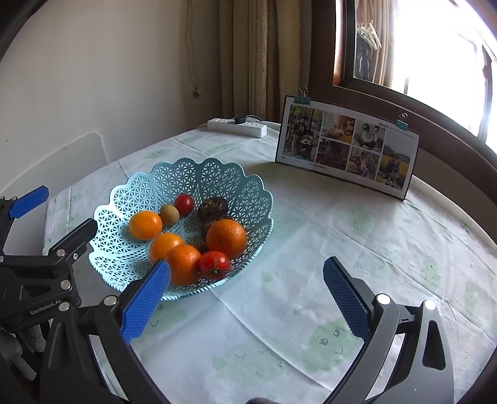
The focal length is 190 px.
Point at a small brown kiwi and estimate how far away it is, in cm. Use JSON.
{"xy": [169, 214], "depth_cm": 22.8}
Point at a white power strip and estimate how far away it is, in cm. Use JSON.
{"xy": [238, 126], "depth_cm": 51.3}
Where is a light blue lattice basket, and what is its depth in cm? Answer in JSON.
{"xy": [217, 174], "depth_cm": 27.2}
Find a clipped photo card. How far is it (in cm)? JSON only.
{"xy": [348, 144], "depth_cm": 31.9}
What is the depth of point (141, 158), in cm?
41.5
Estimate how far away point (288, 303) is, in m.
0.167
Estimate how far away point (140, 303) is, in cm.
7.0
